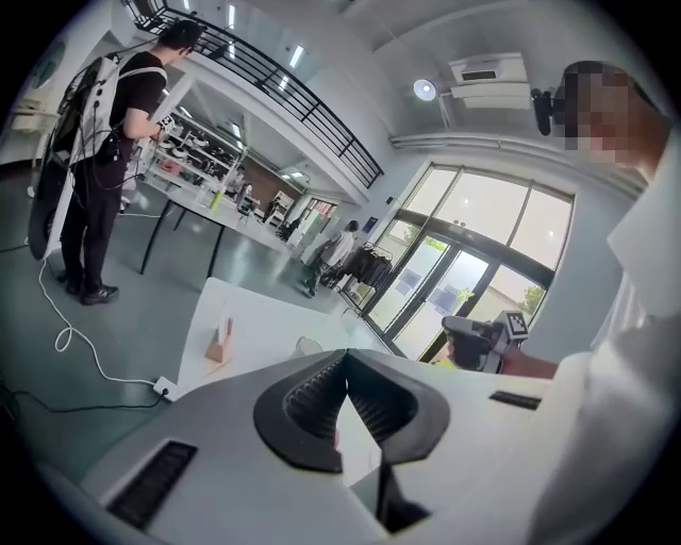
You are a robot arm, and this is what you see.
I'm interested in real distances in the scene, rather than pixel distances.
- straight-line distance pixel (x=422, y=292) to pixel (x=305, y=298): 2.2 m
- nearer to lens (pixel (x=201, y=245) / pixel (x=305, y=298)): Pixel (x=201, y=245)
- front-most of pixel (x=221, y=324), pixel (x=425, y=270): Pixel (x=221, y=324)
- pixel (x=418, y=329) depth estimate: 2.8 m
